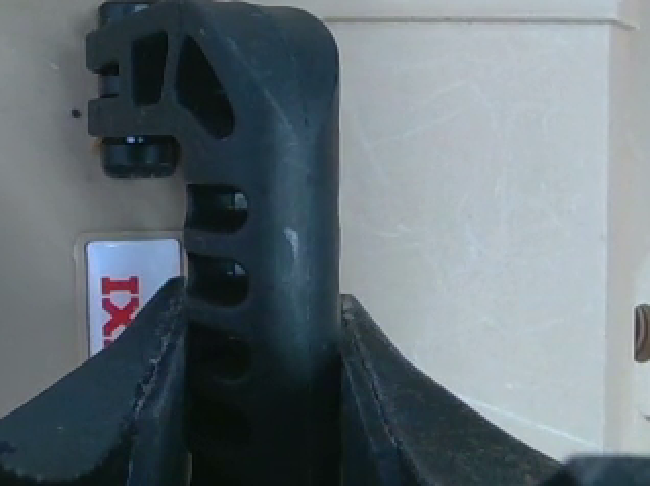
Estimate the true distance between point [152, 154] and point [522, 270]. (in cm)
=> 7.6
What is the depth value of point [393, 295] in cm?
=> 15.6
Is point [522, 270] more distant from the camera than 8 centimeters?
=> Yes.
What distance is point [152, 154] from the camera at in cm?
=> 13.7
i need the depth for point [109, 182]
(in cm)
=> 16.1
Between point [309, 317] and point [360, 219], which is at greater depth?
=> point [360, 219]
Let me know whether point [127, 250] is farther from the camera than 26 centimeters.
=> No.
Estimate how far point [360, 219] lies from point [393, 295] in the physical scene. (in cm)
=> 1.6
